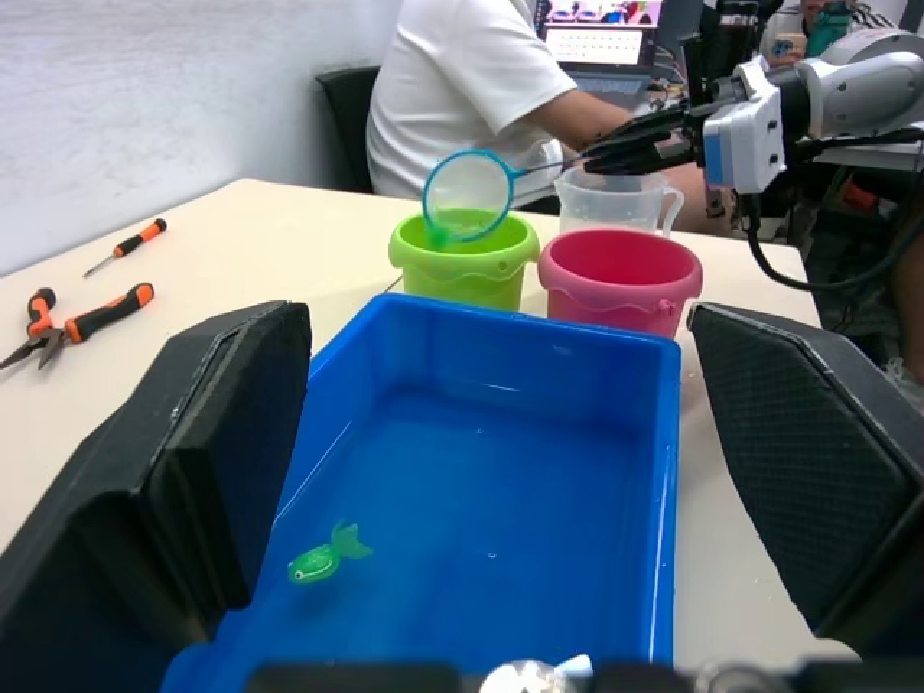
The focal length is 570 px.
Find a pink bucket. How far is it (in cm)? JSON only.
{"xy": [627, 292], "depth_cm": 35.4}
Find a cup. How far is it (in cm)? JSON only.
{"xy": [477, 273], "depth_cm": 39.6}
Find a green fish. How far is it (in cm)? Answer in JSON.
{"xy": [319, 563], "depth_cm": 26.0}
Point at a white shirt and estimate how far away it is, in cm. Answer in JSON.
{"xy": [469, 68], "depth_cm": 91.2}
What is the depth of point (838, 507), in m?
0.06
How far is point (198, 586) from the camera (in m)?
0.06
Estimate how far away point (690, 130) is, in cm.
38.4
